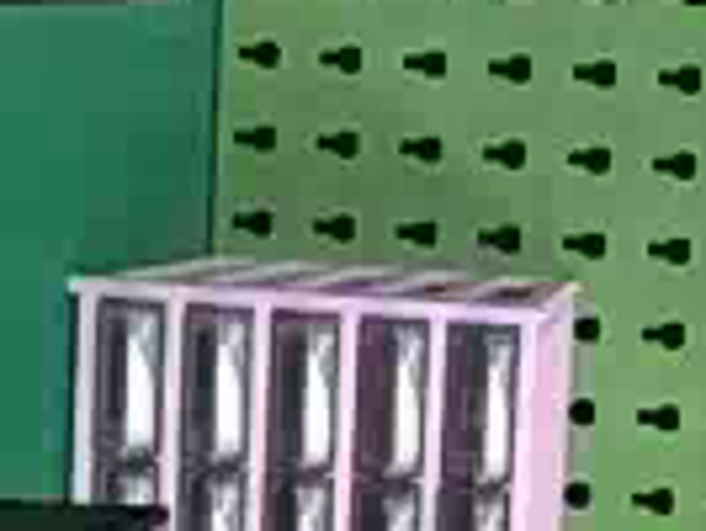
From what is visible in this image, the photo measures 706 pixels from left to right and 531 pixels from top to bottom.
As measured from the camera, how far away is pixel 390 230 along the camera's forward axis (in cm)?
69.0

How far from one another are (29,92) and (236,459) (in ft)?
0.609

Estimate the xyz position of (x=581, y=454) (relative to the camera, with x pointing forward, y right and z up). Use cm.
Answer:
(66.9, 13.4, -11.2)

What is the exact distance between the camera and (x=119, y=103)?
0.616 meters

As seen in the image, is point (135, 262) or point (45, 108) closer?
point (45, 108)

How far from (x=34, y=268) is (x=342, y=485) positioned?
6.54 inches

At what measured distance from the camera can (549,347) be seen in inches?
22.06

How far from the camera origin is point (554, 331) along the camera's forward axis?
58.2cm

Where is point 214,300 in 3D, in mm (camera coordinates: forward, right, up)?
(563, -59, -16)

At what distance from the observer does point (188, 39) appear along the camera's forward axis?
26.64 inches

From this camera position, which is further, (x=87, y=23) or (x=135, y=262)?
(x=135, y=262)

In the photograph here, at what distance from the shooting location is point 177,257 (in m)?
0.684

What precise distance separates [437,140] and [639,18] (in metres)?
0.137

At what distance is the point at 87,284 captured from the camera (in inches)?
22.94

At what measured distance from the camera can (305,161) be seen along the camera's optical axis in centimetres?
70.3

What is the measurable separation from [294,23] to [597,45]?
17.8cm

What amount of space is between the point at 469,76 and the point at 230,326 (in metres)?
0.213

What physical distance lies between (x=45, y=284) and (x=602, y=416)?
0.305 meters

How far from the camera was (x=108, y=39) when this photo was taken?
1.971 ft

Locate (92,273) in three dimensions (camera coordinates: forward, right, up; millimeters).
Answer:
(604, -120, -4)
